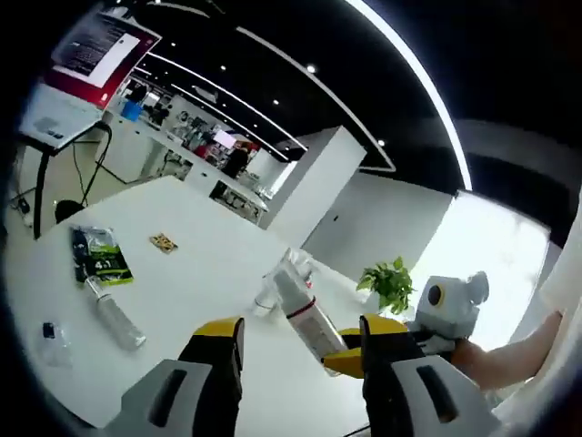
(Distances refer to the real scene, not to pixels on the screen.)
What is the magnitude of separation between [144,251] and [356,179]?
171.62 inches

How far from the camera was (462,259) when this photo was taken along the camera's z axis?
70.31 inches

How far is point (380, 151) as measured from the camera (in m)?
2.952

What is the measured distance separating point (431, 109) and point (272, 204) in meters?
2.914

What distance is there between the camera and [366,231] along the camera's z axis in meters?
3.252

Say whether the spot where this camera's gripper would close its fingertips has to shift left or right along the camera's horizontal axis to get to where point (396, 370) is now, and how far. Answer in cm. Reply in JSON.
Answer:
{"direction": "right", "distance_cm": 3.9}

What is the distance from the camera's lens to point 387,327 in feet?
0.273

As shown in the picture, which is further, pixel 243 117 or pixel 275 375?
pixel 243 117

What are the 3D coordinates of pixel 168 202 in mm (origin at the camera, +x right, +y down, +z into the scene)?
(-484, -99, 587)

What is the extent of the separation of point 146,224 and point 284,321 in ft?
1.443

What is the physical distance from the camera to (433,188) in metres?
2.593

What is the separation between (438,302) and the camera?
155mm

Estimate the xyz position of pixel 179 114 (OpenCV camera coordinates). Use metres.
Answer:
(-3.617, -3.466, 4.173)

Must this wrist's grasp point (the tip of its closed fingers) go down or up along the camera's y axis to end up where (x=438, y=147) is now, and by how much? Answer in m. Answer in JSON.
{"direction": "up", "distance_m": 1.211}

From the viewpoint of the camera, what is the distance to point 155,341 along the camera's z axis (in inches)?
6.71

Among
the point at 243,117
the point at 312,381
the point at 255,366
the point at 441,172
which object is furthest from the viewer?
the point at 243,117

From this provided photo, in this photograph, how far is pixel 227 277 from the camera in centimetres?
47.3

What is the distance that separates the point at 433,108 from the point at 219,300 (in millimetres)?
2639

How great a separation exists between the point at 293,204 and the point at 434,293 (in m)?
2.979

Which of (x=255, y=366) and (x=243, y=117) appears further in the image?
(x=243, y=117)

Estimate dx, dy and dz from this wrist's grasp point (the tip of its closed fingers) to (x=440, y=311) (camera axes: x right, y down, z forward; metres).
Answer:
(0.152, 0.037, 0.024)

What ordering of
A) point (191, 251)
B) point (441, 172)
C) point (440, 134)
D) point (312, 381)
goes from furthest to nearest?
point (441, 172)
point (440, 134)
point (191, 251)
point (312, 381)

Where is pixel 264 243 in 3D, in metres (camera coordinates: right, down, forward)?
(-0.187, 0.076, 1.005)

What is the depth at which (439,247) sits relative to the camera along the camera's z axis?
2.129m

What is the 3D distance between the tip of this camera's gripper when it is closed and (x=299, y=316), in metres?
0.032

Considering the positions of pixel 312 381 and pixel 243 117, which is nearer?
pixel 312 381

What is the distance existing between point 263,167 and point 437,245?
4.707 metres
